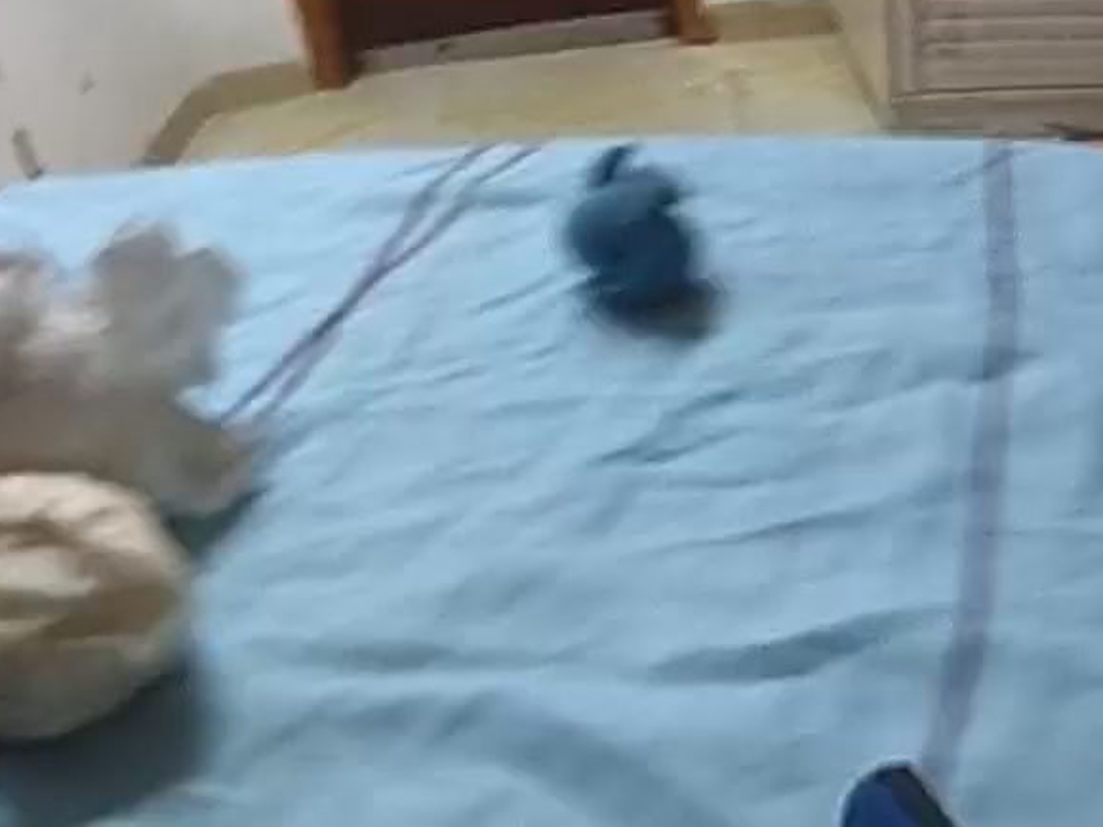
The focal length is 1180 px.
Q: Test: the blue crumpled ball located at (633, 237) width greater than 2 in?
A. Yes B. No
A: B.
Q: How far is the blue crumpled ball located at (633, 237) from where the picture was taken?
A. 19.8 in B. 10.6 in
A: B.
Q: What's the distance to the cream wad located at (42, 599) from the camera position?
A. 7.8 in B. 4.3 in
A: A.
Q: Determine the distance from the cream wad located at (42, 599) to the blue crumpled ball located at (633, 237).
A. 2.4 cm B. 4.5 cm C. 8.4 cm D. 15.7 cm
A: D.
